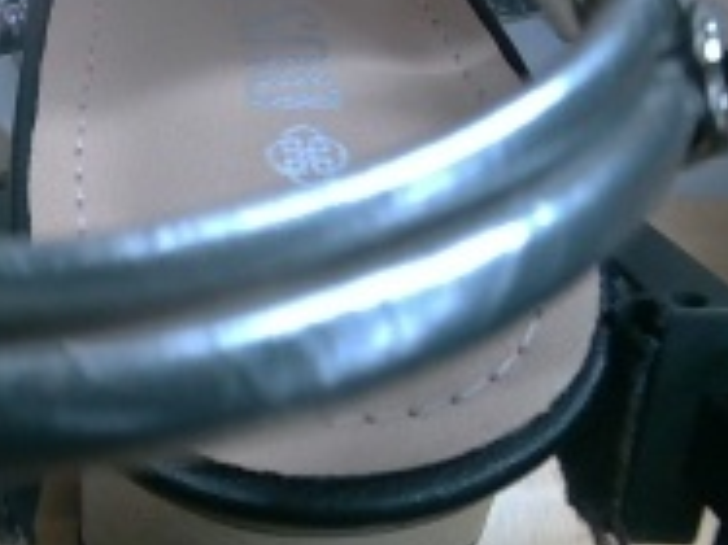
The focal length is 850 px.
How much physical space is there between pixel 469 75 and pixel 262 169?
0.096ft

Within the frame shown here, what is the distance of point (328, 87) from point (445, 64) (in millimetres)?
15

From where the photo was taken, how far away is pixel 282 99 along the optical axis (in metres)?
0.085

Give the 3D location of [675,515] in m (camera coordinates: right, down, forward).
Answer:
(0.029, 0.023, 0.087)

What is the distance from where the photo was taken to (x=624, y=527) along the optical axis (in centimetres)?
8.7

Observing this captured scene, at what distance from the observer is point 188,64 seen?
0.284 feet

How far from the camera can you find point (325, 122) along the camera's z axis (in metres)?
0.085

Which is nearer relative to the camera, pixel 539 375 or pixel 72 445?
pixel 72 445

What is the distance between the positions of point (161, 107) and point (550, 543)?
0.314 feet

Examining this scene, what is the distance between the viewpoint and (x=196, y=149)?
7.9 cm

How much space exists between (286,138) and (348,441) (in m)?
0.030

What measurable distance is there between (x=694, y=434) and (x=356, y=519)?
1.36 inches

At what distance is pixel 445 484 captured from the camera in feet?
0.231

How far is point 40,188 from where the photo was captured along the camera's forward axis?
0.248ft

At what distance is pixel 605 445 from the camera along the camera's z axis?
8.6cm

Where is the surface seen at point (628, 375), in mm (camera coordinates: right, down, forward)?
(24, 9, 82)

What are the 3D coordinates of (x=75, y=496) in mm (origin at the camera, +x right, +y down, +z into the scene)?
(-40, 31, 113)

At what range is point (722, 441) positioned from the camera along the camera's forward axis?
0.081 meters
